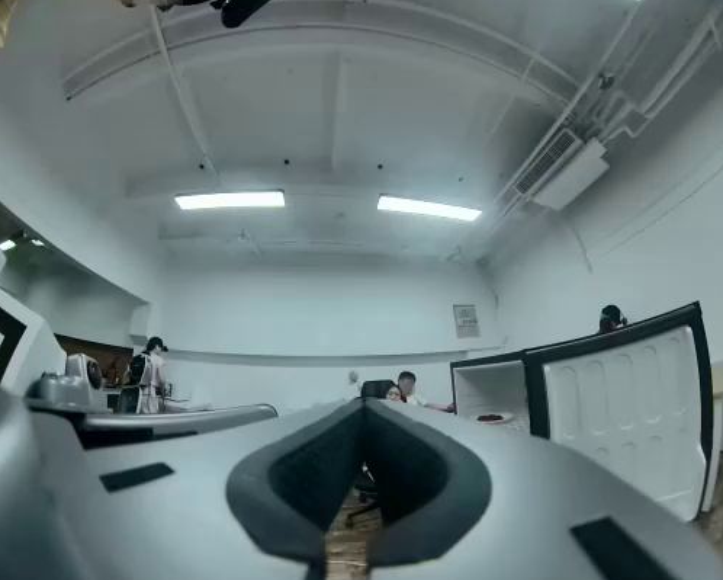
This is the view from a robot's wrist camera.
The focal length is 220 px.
Question: Between the surface at x=494, y=180 and the surface at x=568, y=250, what's the distance, in feet? Format: JSON
Answer: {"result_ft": 4.3}

Question: How far off is the surface at x=401, y=162 from the surface at x=341, y=95, in feet? Format: JSON
Answer: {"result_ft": 3.3}

Question: Quick check: how far is the surface at x=458, y=348 from the surface at x=353, y=367, in feet? Format: JSON
Answer: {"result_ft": 5.2}

Question: Can you tell how much farther the camera is from the surface at x=401, y=162 than from the surface at x=341, y=95, in feet? Format: JSON
Answer: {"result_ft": 2.4}

Question: Compared with the surface at x=458, y=348, is the surface at x=568, y=250 closer to the camera? Format: JSON
Answer: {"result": true}

Question: How far does the camera sit from the surface at x=494, y=180, in feet? Format: JSON
Answer: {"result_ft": 8.0}

